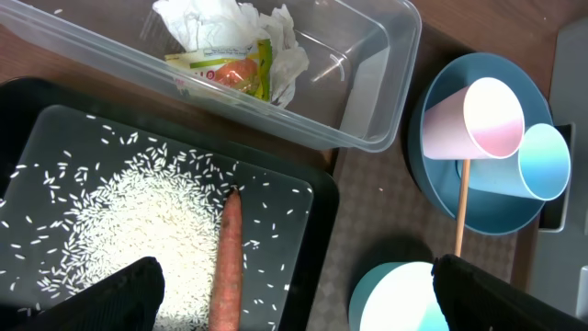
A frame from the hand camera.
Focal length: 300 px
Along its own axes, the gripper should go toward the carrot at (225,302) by 59 mm to the left and 141 mm down.
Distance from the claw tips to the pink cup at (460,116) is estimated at 246 mm.
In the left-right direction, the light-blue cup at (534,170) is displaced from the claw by 259 mm to the right.
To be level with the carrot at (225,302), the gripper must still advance 104 mm.
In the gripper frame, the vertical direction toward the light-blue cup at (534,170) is down.
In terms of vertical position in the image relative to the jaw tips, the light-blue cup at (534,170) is further up.
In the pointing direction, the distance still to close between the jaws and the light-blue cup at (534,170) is 216 mm.
